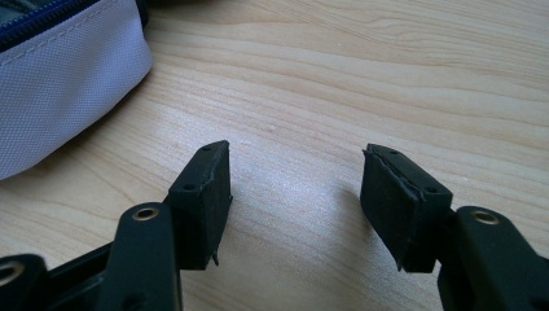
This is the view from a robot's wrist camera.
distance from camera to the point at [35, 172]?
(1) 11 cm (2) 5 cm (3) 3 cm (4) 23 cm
(1) 11 cm
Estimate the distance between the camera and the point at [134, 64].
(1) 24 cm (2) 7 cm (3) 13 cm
(3) 13 cm
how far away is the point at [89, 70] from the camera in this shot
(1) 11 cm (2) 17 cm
(1) 11 cm
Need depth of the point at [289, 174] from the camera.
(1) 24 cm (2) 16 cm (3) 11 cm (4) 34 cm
(3) 11 cm
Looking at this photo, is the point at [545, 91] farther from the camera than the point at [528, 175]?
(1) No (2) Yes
(2) Yes
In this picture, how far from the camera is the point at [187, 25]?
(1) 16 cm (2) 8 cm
(1) 16 cm
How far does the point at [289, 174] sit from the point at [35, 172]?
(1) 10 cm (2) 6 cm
(1) 10 cm
